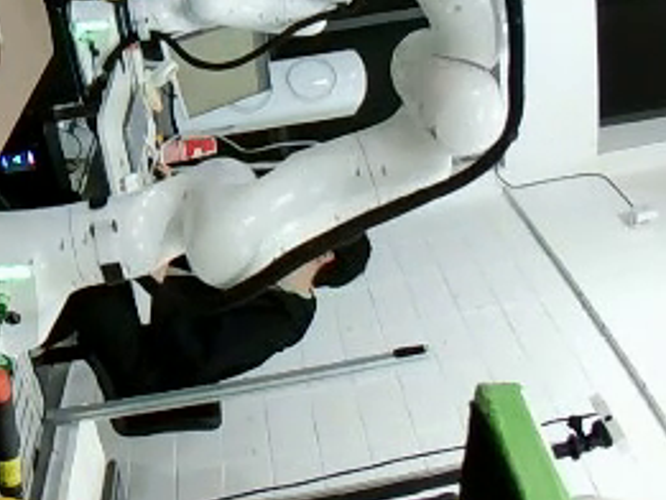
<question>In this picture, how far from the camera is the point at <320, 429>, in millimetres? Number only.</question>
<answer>3669</answer>
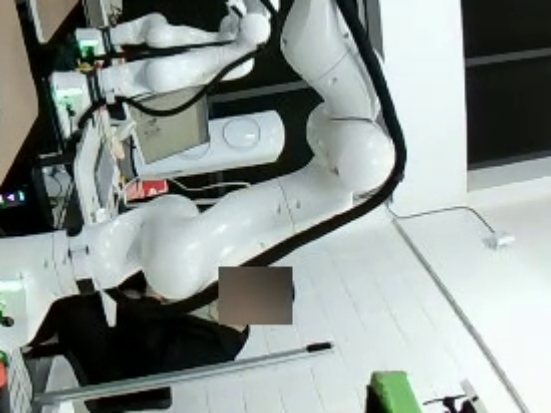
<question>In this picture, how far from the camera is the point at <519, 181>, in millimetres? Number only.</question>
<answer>5368</answer>
